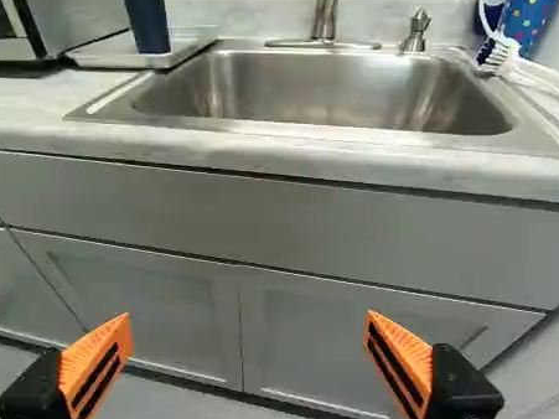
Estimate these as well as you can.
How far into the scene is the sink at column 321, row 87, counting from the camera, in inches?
Approximately 29.7in.
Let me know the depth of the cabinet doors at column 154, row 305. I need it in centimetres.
Close to 59.7cm.
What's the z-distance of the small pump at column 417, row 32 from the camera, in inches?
That's 27.9in.
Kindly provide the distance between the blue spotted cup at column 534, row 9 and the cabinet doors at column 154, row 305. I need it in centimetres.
The distance is about 90.9cm.
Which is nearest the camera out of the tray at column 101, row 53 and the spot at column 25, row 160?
The spot at column 25, row 160 is closest.
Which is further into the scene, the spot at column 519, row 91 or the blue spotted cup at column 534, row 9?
Probably the blue spotted cup at column 534, row 9.
